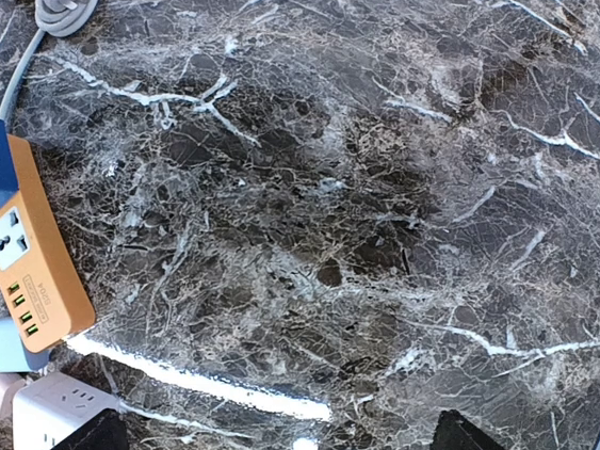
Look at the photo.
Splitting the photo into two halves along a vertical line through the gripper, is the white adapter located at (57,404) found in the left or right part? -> left
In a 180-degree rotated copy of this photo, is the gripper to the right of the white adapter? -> no
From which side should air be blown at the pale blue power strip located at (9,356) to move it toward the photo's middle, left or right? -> left
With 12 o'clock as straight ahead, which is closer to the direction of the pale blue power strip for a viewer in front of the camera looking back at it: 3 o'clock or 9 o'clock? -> 3 o'clock
